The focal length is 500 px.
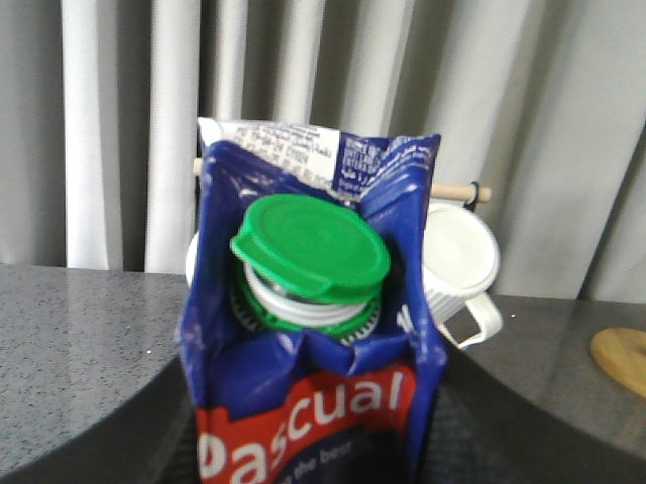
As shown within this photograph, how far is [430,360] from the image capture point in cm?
8.4

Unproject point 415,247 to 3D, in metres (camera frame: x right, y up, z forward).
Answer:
(0.019, -0.005, 0.103)

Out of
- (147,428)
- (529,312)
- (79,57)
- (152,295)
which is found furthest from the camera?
(529,312)

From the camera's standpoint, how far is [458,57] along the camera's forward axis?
52.5cm

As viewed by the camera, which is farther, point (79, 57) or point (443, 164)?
point (443, 164)

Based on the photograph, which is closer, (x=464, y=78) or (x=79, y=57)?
(x=79, y=57)

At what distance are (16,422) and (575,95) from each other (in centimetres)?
60.7

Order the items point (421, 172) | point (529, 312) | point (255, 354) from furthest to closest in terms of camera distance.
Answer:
1. point (529, 312)
2. point (421, 172)
3. point (255, 354)

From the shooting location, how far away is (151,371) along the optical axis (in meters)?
0.41

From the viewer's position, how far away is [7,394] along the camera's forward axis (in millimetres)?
370

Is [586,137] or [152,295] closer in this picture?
[152,295]

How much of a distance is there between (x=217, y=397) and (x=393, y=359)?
0.03 metres

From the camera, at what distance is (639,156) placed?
610mm

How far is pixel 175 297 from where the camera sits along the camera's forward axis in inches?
20.65

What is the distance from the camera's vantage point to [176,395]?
7.9 centimetres

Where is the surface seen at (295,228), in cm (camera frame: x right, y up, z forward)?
(-0.6, -0.1, 10.3)

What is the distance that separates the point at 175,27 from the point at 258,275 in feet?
1.42

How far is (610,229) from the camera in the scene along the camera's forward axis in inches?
24.99

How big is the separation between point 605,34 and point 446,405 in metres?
0.58

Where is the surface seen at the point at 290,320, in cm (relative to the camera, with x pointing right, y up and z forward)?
(-0.6, -1.9, 9.7)

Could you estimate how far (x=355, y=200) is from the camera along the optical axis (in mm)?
125

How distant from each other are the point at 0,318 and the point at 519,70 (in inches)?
23.36
